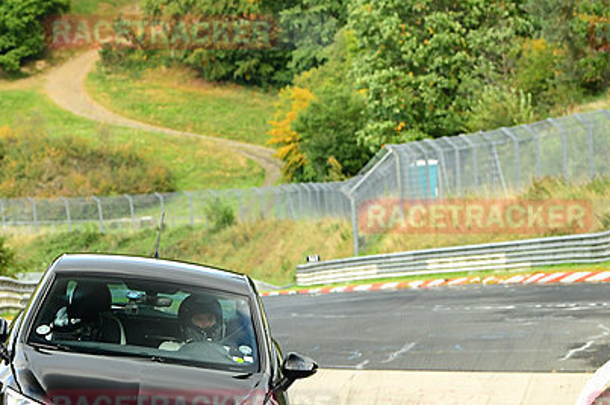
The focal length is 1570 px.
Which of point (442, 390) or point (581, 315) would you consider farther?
point (581, 315)

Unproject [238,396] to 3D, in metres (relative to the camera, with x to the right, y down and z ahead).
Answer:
(-0.37, 1.08, 8.71)

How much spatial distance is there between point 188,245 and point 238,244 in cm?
420

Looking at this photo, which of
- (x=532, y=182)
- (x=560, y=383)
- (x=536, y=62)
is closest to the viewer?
(x=560, y=383)

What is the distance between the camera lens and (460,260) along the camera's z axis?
149 feet

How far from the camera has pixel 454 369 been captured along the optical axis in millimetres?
17625

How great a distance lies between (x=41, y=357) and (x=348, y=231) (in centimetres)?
5037

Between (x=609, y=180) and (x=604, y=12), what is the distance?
9737 mm

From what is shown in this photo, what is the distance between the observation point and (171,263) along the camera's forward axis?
10.4 m

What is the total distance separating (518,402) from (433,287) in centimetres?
2177

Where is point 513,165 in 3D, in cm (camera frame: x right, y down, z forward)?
(626, -110, 4784)

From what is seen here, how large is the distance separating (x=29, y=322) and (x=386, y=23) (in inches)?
2522

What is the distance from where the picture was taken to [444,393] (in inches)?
623

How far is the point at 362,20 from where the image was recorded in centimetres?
7458

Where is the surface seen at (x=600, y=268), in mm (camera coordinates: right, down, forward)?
(6945, 1562, 37616)

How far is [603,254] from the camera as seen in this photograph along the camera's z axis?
130ft

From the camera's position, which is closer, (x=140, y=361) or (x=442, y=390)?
(x=140, y=361)

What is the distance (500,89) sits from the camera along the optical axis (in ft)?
220

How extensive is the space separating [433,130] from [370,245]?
16872mm

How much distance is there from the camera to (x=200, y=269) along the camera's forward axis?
33.9 ft

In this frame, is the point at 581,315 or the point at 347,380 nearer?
the point at 347,380

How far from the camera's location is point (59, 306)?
9.50 metres

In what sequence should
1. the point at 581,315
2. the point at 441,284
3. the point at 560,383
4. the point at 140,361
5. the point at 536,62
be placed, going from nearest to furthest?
the point at 140,361
the point at 560,383
the point at 581,315
the point at 441,284
the point at 536,62
